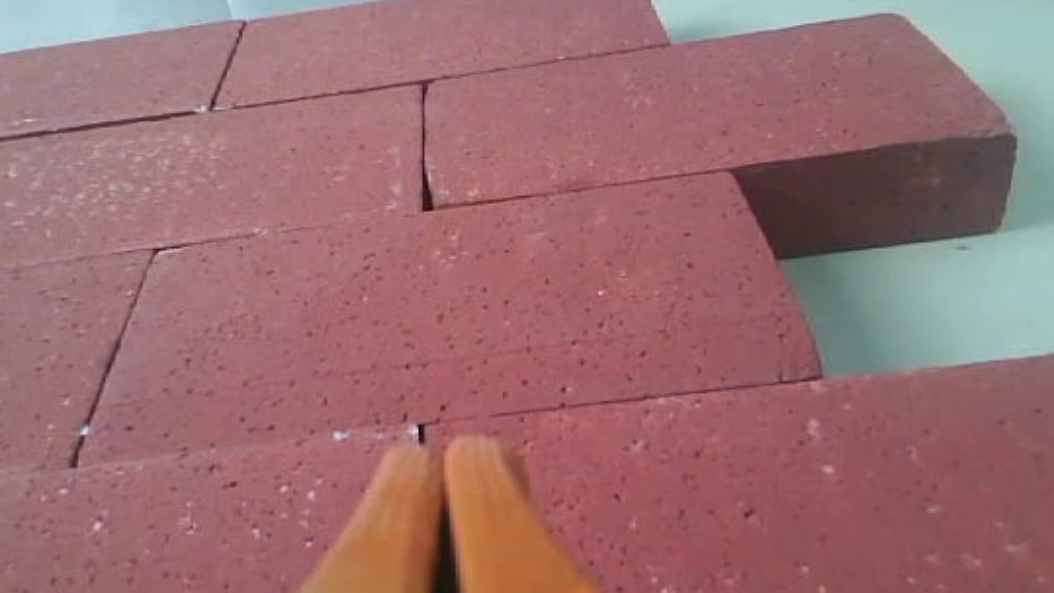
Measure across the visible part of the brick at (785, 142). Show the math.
Physical size ≈ 23.2 cm
Opposite edges: (433, 190), (1001, 114)
Size in the image = √((1001 − 433)² + (190 − 114)²) = 573 px
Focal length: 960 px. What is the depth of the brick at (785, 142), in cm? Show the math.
Depth = focal length × physical size ÷ size in the image = 960 × 23.2 ÷ 573 = 38.9 cm
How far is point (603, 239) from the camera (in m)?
0.364
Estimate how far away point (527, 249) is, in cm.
36.5
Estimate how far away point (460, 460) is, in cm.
10.9
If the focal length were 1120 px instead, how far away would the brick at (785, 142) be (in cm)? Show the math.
Depth = focal length × physical size ÷ size in the image = 1120 × 23.2 ÷ 573 = 45.3 cm
